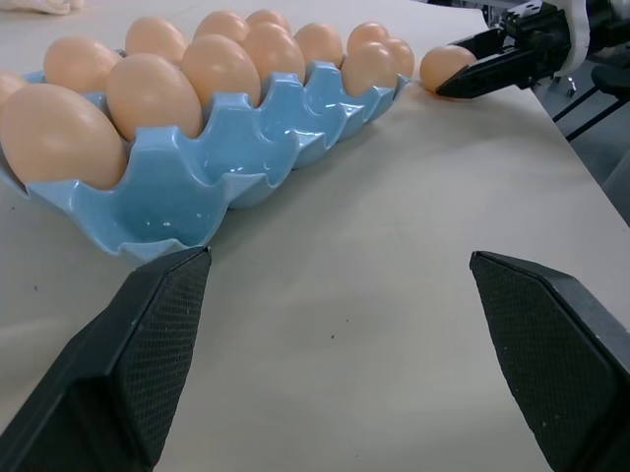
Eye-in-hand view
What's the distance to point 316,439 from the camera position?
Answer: 11.0 centimetres
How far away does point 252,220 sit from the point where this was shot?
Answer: 18.0 centimetres
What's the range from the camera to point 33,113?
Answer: 14.4 centimetres
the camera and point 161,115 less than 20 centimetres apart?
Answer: yep
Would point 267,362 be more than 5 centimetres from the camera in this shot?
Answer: yep
